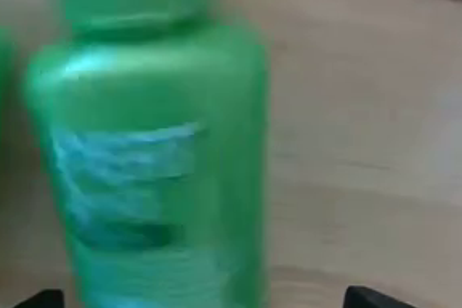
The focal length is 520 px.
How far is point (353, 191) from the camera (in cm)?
11.0
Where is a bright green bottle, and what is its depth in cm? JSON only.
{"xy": [145, 92], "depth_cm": 7.9}
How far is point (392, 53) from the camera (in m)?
0.093
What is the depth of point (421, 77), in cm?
9.6
